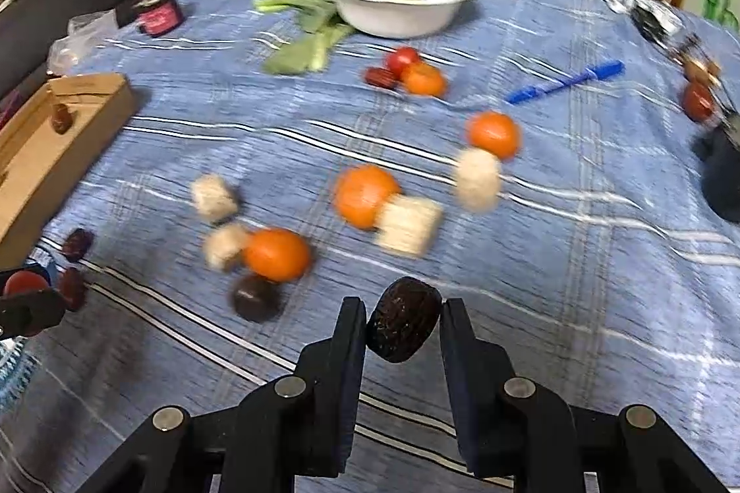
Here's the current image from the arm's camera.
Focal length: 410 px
Before I do anything, I need to know how wide the wrinkled date seen at (403, 320) is. Answer in a sentence.
=> My estimate is 1.9 cm.
